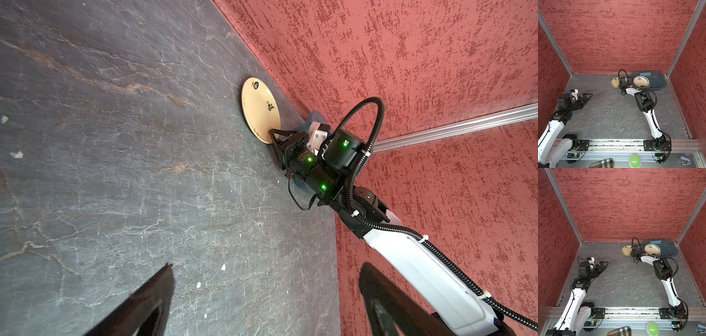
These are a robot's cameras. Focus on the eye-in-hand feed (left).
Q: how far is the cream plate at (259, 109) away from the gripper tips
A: ~0.43 metres
